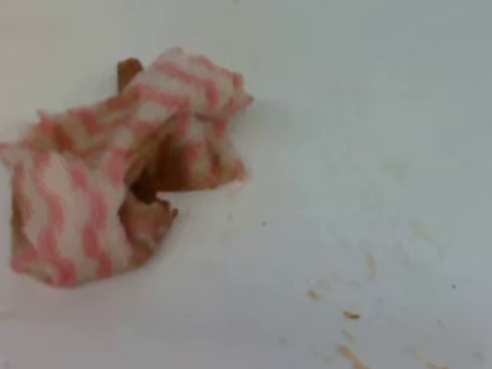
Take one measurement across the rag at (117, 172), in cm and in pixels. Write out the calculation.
True size ~ 10.7 cm
Edge pixels: (11, 242), (244, 89)
Apparent size = sqrt((244 - 11)**2 + (242 - 89)**2) = 279 px
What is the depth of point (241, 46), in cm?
44.3
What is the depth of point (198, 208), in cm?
35.3
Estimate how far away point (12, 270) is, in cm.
31.7
